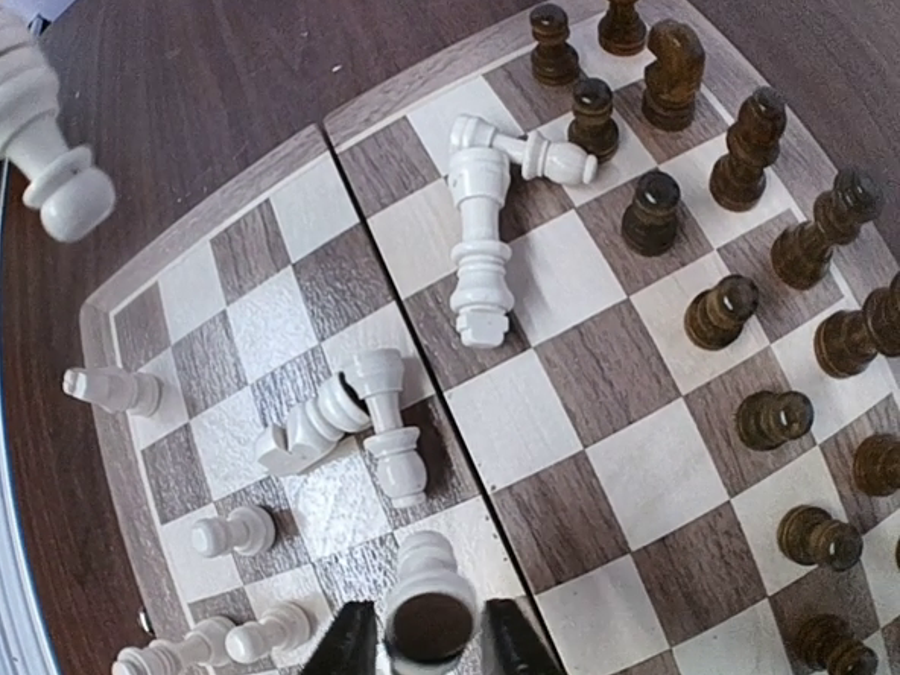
- gripper aim correction toward the board at pixel [576, 443] (cm; use signs: + is right and up): (3.9, 1.2)
- the cream-white turned pawn at pixel [247, 534] L/R of the gripper: left
- the board at pixel [576, 443] depth along approach from the jaw tips (cm): 4.6
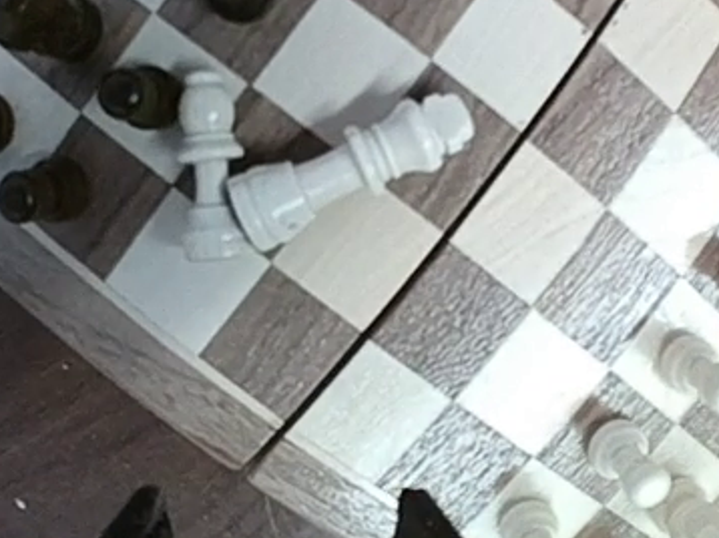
- the checkered wooden board at pixel [525, 340] L/R of the gripper: right
- the checkered wooden board at pixel [525, 340] depth along approach from the jaw tips (cm): 6.3
